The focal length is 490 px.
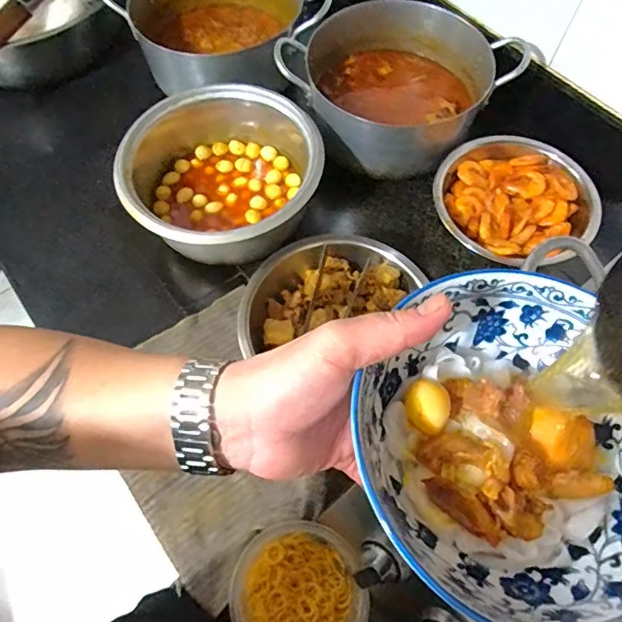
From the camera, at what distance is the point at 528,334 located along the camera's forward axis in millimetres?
290

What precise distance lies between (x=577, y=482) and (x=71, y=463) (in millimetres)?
269

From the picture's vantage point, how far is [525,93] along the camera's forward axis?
30.01 inches

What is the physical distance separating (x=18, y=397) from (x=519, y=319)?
278mm

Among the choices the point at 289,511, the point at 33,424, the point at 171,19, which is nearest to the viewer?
the point at 33,424

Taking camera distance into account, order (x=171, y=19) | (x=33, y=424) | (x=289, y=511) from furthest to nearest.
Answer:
1. (x=171, y=19)
2. (x=289, y=511)
3. (x=33, y=424)

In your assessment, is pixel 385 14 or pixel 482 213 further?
pixel 385 14

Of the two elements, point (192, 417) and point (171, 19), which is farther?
point (171, 19)

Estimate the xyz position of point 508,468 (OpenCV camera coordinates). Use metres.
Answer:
(0.100, 0.079, 0.246)

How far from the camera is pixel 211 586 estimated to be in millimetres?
530

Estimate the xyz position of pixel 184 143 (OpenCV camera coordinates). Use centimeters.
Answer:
(-19.7, -26.1, 75.3)

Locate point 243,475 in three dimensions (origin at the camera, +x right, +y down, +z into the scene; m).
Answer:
(-0.081, 0.197, 0.580)

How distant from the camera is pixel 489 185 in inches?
28.57

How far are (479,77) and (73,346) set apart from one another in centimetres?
73.9

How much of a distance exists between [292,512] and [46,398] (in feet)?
1.21

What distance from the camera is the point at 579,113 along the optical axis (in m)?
0.75

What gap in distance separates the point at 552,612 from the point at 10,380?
0.28 m

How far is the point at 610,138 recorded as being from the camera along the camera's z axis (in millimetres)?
734

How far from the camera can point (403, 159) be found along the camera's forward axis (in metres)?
0.74

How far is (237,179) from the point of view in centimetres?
75.1

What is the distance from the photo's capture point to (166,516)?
55.7cm

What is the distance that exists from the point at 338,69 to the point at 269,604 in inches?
30.52

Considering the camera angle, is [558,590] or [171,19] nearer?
[558,590]
